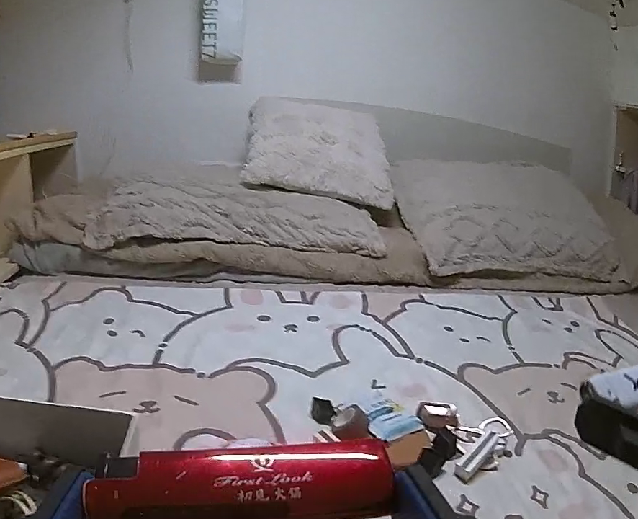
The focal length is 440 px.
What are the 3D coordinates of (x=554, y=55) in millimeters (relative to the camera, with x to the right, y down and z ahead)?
(898, -800, 1361)

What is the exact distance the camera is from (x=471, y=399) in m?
0.585

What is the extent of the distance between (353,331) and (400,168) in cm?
68.3

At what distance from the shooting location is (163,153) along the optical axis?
4.191 feet

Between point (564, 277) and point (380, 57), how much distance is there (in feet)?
2.705

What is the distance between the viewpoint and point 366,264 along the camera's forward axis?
38.99 inches

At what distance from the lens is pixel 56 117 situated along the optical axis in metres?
1.171

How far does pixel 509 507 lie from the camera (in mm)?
386

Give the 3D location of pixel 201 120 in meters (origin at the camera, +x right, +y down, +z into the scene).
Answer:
(-0.336, -0.432, 1.269)

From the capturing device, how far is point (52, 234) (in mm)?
854

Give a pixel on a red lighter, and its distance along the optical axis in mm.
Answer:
(237, 486), 94 mm

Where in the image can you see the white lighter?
(634, 385)

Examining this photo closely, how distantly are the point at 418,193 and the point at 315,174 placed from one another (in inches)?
11.58

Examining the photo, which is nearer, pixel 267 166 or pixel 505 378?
pixel 505 378

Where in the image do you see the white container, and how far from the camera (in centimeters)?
(7, 416), 28.9 centimeters

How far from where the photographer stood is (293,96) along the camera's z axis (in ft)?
4.224

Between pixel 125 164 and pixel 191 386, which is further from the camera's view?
pixel 125 164

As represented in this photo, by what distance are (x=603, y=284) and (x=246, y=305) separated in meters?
0.993

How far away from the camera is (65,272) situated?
84.9 cm

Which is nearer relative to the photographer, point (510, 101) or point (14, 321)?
point (14, 321)
